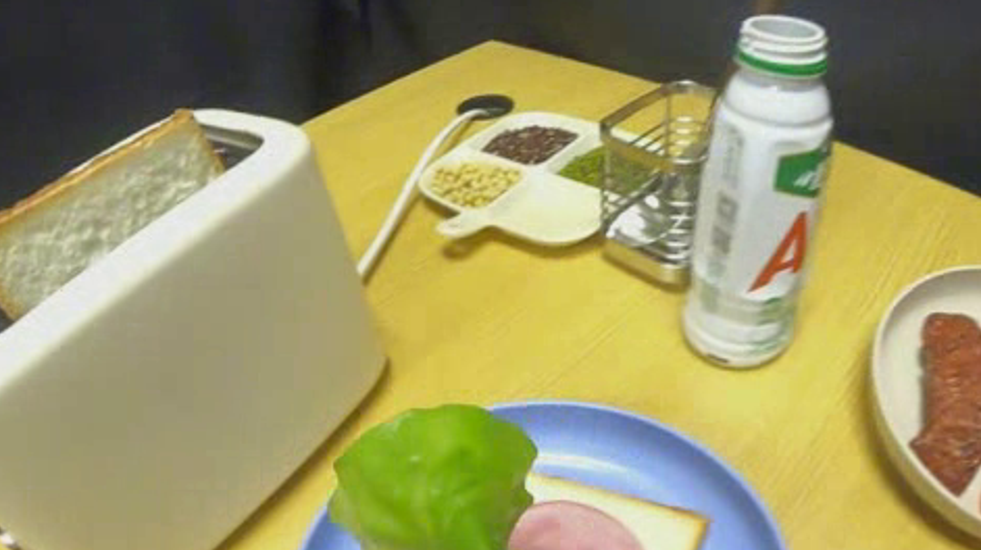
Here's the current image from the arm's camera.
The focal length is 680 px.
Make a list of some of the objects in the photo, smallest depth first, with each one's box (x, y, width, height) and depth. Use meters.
1. white bottle: [683, 15, 150, 352]; 0.267 m
2. metal wire basket: [600, 81, 116, 204]; 0.386 m
3. white divided tray: [421, 110, 179, 136]; 0.486 m

